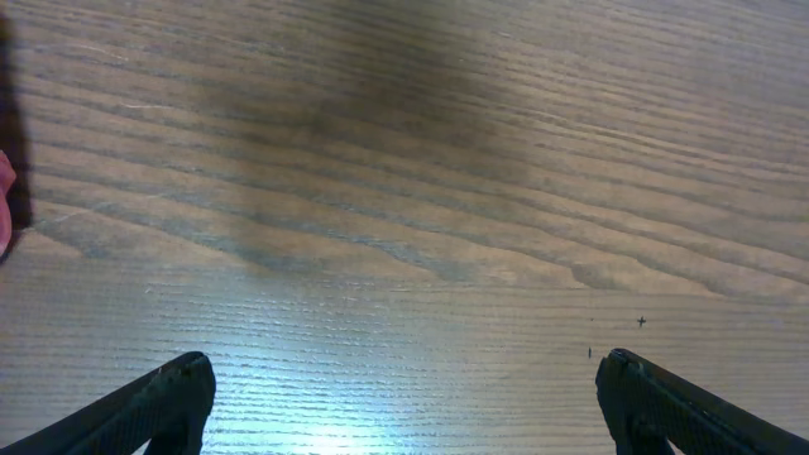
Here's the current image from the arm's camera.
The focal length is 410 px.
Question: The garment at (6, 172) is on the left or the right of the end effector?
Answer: Left

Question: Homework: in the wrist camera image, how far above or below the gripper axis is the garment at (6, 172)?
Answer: Up: 0.8 inches

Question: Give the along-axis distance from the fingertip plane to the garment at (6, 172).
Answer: Approximately 3.4 inches

